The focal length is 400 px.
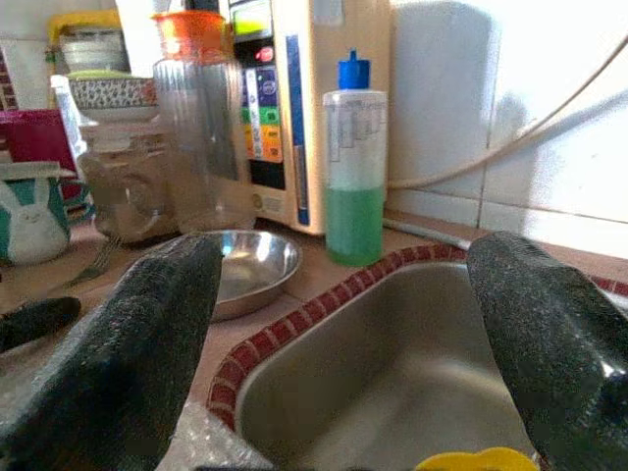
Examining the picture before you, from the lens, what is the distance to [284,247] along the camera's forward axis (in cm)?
38.8

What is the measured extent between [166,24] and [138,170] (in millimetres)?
154

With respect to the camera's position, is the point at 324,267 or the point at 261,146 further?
the point at 261,146

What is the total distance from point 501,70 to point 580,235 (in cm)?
19.8

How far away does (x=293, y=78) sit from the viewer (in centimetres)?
38.8

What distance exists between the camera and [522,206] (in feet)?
1.48

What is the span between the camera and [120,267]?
0.42 m

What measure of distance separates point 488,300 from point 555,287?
0.02 meters

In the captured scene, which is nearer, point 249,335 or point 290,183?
point 249,335

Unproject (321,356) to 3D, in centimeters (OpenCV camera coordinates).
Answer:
(0.7, 10.9, 34.0)

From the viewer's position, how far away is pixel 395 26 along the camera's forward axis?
0.49 meters

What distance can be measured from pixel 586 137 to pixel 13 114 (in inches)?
30.04

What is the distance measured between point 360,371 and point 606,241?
28.8 centimetres

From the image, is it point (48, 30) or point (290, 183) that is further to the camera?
point (48, 30)

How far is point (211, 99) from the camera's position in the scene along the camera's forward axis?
1.370 ft

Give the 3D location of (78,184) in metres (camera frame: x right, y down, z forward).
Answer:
(-0.306, -0.059, 0.509)

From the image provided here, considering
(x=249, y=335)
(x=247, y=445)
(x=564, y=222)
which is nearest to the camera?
(x=247, y=445)

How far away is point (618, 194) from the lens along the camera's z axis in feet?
1.28

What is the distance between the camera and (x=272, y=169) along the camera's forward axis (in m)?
0.45

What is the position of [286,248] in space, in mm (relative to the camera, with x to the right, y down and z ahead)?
(-27, 18, 385)

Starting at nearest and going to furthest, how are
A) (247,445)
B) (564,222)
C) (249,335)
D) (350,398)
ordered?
(247,445), (249,335), (350,398), (564,222)

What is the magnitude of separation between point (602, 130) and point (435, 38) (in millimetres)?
207

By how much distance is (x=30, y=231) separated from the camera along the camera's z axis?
0.42 meters
